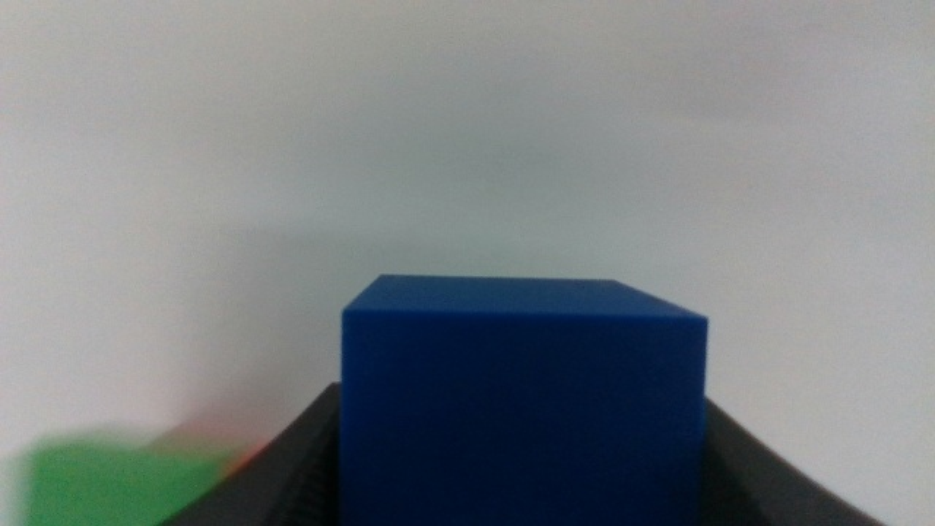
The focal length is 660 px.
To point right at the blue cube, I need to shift 0 cm right and 2 cm up.
